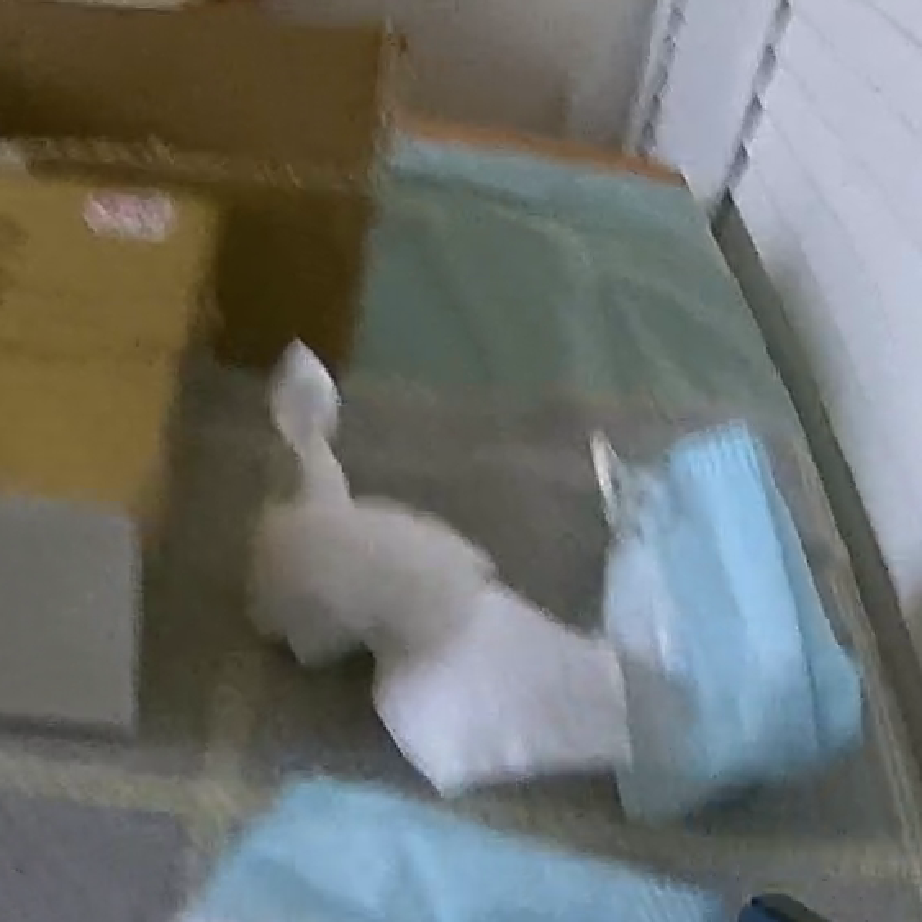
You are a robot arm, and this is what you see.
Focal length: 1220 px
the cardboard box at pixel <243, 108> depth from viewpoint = 41 cm
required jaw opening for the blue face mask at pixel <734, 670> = 4 cm
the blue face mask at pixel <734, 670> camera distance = 23 cm
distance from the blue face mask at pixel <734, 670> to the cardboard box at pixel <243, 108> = 28 cm
